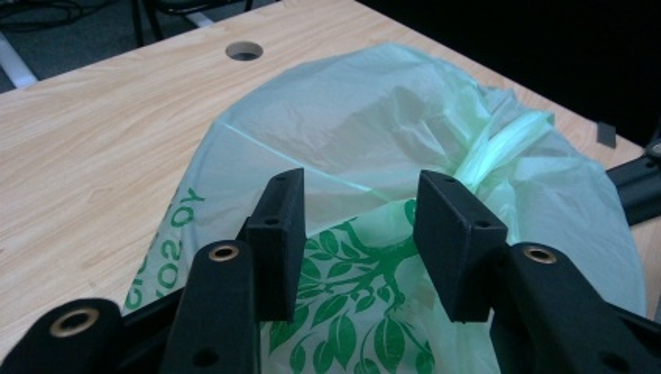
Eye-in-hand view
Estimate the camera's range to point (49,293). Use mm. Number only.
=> 239
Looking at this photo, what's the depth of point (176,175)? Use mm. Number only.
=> 316
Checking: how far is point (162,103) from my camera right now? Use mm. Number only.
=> 375
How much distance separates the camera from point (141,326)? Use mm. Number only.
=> 64
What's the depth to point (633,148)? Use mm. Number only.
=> 412
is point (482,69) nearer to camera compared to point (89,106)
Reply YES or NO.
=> NO
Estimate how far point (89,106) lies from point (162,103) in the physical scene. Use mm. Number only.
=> 73
